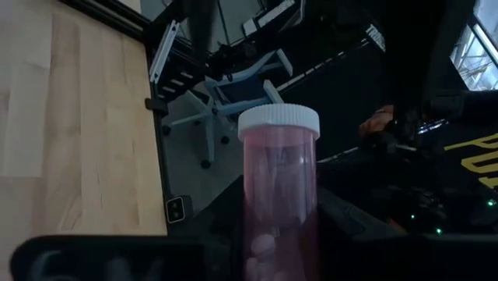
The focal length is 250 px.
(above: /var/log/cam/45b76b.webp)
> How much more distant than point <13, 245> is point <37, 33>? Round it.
12 cm
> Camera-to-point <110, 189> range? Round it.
43 cm
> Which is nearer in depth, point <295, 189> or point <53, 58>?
point <295, 189>
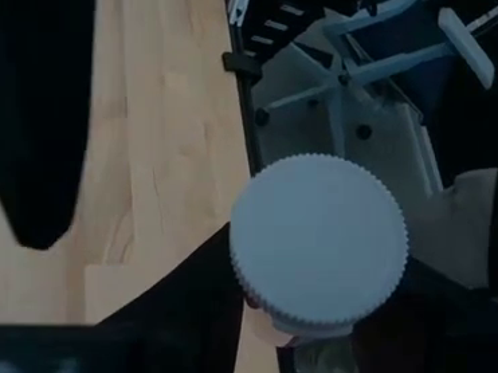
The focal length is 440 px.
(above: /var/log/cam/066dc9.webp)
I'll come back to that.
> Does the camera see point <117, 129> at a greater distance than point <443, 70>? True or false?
false
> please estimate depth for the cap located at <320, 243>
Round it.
7 cm
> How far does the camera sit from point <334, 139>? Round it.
198 cm
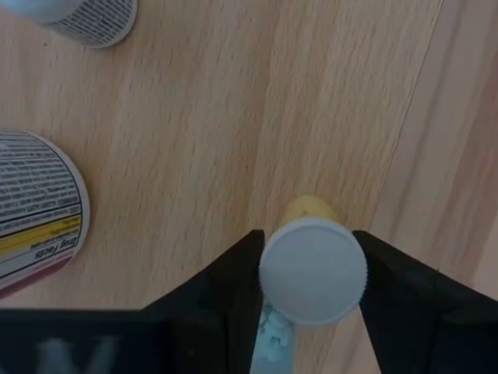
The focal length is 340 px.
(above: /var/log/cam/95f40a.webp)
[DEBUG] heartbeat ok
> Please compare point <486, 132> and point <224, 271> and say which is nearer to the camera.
point <224, 271>
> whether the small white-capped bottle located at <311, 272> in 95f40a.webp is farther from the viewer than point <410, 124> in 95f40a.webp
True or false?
false
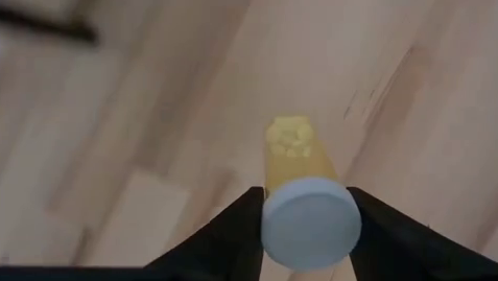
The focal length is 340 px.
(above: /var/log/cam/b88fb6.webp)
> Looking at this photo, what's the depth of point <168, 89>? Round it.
22 cm
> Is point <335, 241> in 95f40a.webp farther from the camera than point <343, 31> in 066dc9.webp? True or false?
false
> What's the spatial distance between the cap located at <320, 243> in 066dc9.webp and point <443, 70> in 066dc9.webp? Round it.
161 cm
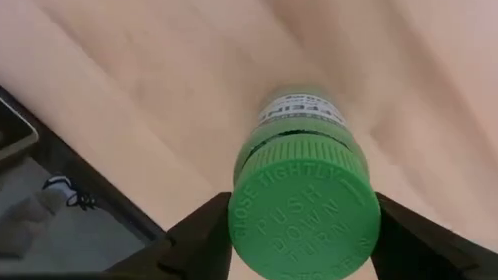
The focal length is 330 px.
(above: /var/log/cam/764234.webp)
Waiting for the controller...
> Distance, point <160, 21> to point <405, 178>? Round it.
17 cm
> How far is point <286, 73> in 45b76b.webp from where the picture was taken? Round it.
194 cm
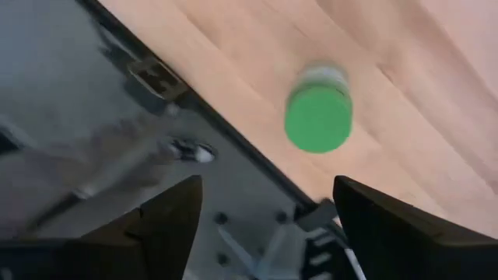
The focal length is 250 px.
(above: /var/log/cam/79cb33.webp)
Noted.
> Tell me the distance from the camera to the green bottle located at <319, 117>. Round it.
16 cm
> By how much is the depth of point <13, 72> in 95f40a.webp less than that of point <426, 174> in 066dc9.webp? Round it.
223 cm
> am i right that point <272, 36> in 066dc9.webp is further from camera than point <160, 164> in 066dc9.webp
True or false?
true
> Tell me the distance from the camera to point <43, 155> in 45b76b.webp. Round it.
37 cm
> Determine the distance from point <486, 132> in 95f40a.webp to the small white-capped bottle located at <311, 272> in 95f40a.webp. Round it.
15 cm
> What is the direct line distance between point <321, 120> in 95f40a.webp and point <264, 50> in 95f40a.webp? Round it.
3 cm
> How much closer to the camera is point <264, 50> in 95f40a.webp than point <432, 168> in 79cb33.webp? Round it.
12 cm
